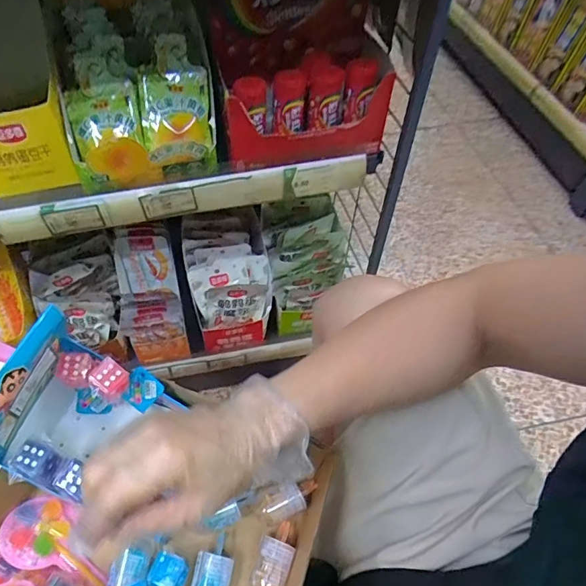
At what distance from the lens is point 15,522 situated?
1.263 feet

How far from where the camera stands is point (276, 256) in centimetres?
71.2

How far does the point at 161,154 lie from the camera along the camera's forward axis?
1.585ft

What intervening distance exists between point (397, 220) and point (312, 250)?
556 millimetres

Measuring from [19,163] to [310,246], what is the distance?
0.41 meters

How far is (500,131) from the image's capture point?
1.51m

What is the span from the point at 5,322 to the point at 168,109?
39.8 centimetres

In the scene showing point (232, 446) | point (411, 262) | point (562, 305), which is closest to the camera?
point (232, 446)

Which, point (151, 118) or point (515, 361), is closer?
point (515, 361)

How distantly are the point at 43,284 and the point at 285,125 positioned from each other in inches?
16.61

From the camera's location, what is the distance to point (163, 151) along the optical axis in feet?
1.58

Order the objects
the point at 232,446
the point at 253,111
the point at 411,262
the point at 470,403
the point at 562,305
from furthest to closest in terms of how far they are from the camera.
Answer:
the point at 411,262 > the point at 253,111 > the point at 470,403 > the point at 562,305 > the point at 232,446

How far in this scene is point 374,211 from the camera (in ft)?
2.13

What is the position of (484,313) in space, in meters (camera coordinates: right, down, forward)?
(0.135, 0.016, 0.336)

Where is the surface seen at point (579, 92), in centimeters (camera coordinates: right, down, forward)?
(76.6, -53.1, 136.4)

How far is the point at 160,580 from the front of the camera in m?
0.36

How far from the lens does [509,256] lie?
1155mm

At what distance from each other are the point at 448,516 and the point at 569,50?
4.952ft

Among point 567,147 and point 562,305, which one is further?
point 567,147

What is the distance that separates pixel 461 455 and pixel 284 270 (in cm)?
39.1

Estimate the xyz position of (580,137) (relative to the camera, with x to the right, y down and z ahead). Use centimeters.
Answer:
(74.0, -39.4, 129.9)

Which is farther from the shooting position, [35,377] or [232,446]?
[35,377]

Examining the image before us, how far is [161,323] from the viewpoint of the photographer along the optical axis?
0.59 metres
